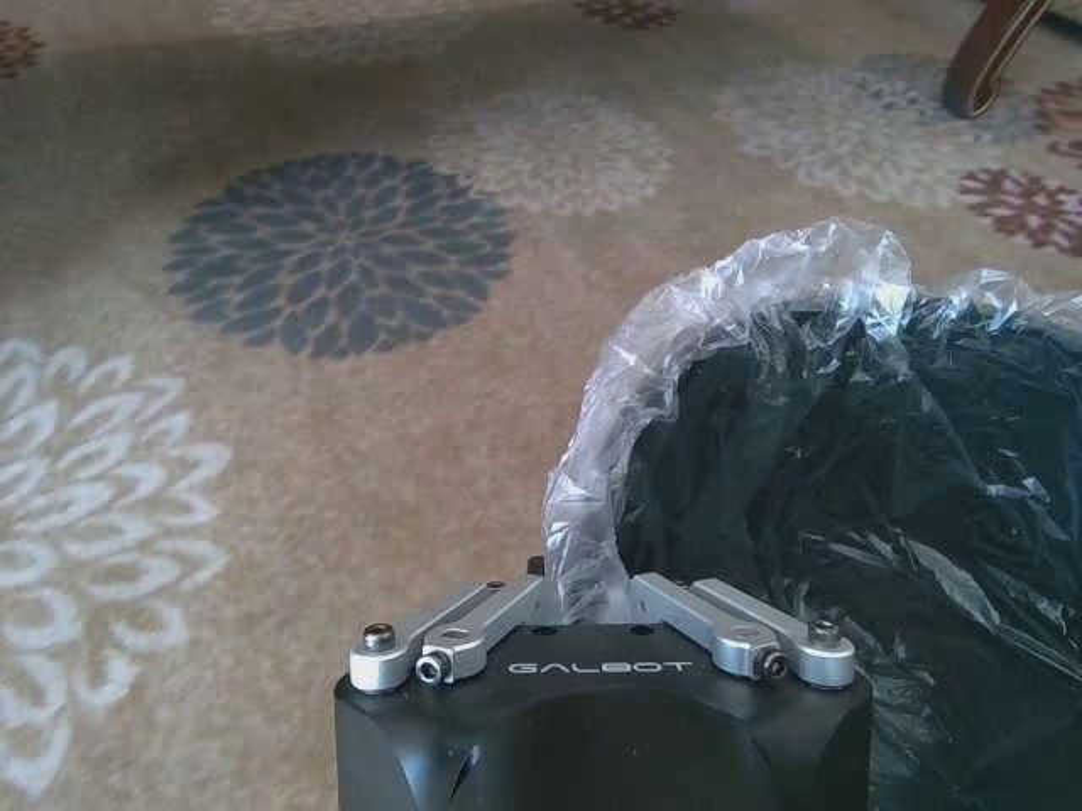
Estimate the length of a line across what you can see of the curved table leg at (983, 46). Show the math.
Actual size: about 7.8 cm
Endpoints: (966, 37), (1009, 61)
Apparent size = sqrt((1009 - 966)^2 + (61 - 37)^2) = 49 px
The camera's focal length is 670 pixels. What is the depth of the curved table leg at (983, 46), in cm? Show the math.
Depth = focal length * actual size / apparent size = 670 * 7.8 / 49 = 106.7 cm
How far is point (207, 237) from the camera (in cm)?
73.8
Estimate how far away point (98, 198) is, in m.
0.765
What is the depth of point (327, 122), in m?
0.918
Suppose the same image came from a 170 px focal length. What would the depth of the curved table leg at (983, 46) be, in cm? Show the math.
Depth = focal length * actual size / apparent size = 170 * 7.8 / 49 = 27.1 cm
